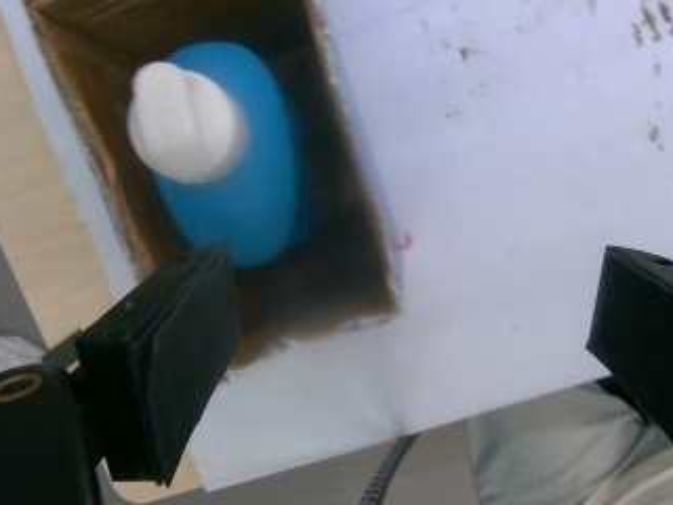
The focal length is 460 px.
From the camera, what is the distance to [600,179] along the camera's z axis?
30.8 centimetres

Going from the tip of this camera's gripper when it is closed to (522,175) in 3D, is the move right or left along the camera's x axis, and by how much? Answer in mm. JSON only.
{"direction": "right", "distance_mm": 114}

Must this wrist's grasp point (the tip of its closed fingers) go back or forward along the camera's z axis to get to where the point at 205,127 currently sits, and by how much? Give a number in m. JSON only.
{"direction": "forward", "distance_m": 0.024}

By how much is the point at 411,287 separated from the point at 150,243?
19.6 cm

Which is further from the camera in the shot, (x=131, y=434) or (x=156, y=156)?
(x=156, y=156)

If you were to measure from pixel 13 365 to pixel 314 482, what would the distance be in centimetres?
74.2

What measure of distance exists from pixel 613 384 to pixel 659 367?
22.69 inches

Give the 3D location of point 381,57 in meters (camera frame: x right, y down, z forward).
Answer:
(0.032, -0.134, 0.313)

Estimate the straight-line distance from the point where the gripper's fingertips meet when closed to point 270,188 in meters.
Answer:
0.077

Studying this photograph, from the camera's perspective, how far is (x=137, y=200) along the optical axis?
189 mm

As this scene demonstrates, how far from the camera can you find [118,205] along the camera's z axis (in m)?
0.182

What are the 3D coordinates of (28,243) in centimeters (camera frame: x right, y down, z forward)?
(-24.5, -0.8, 38.3)

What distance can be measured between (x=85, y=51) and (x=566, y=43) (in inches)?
11.23

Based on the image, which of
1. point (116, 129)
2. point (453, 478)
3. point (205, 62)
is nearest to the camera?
point (205, 62)

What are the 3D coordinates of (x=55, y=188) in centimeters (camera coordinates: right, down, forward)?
(-21.7, -5.0, 37.0)

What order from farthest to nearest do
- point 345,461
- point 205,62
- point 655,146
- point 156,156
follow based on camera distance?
point 345,461, point 655,146, point 205,62, point 156,156

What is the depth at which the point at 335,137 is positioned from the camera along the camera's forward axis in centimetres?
17.1

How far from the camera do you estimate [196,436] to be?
0.373 m

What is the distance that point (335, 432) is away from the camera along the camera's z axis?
359 mm

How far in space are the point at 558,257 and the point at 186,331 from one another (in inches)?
11.97

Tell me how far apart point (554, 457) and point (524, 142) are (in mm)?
341

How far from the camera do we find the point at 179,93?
13.2 cm

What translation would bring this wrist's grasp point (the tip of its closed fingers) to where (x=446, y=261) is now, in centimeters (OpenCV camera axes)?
(6.3, -0.1, 21.6)

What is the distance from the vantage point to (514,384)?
33.7 cm

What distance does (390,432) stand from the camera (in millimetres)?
353

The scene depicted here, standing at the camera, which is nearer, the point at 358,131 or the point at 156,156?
the point at 156,156

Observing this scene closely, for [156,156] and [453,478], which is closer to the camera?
[156,156]
